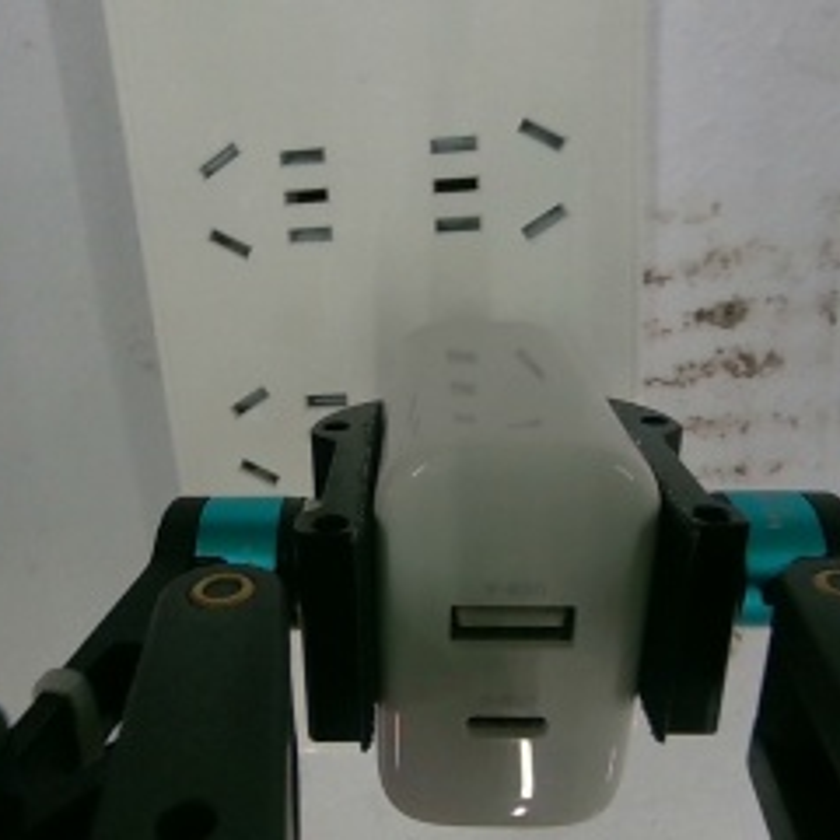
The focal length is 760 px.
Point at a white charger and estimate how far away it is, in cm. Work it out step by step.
Pixel: (516, 505)
Endpoints: (379, 574), (645, 574)
Apparent size = 645 - 379 = 266 px
Real size: about 2.8 cm
Distance from the camera = focal length * real size / apparent size = 760 * 2.8 / 266 = 8.0 cm
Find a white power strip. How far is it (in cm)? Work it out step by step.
Pixel: (386, 148)
Endpoints: (145, 246), (638, 246)
Apparent size = 638 - 145 = 493 px
Real size: about 8.5 cm
Distance from the camera = focal length * real size / apparent size = 760 * 8.5 / 493 = 13.1 cm
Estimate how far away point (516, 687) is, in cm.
8.4
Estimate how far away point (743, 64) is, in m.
0.142
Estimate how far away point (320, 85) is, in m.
0.123
